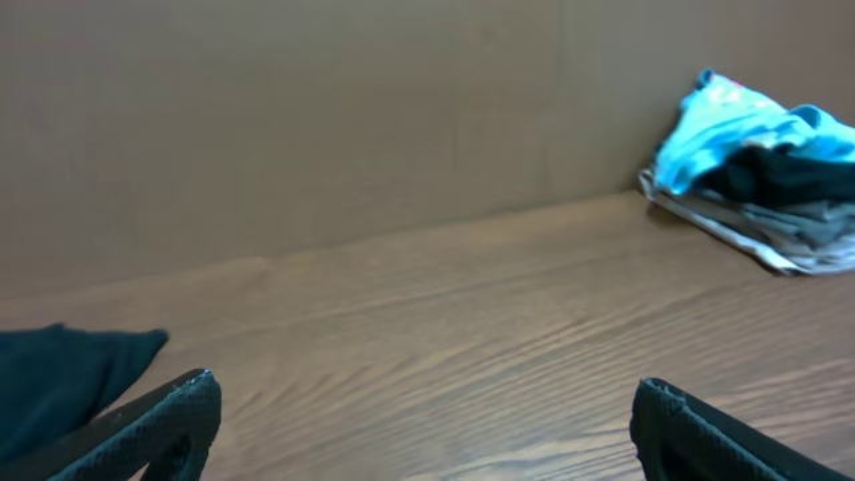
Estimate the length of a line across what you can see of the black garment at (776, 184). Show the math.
True span ~ 6.1 cm
Edges: (773, 208), (782, 154)
Span in the image = sqrt((782 - 773)**2 + (208 - 154)**2) = 55 px
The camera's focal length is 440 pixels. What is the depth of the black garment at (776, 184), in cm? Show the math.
Distance from the camera = focal length * true span / span in the image = 440 * 6.1 / 55 = 48.8 cm
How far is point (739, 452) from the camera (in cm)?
6.5
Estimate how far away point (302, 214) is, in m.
0.586
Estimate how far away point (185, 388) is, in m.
0.083
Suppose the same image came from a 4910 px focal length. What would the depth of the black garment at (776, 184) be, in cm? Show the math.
Distance from the camera = focal length * true span / span in the image = 4910 * 6.1 / 55 = 544.6 cm
